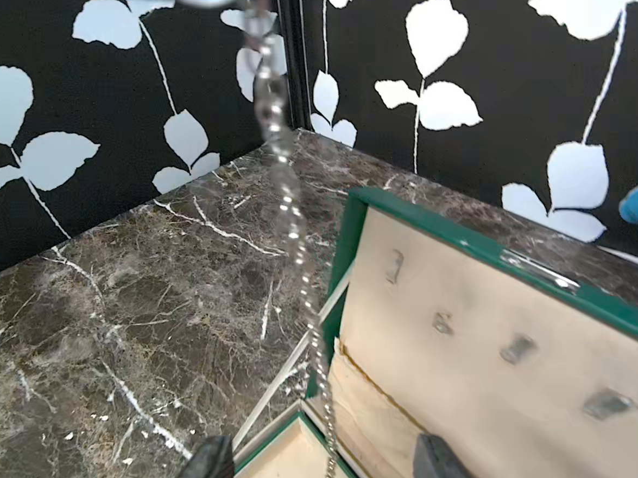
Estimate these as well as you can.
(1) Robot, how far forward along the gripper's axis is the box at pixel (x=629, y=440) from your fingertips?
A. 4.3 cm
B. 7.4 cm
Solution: A
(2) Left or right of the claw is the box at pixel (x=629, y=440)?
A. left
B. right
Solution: B
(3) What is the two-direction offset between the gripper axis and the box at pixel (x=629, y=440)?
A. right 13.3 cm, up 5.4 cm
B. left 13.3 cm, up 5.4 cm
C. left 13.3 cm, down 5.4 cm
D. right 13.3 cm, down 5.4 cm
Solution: D
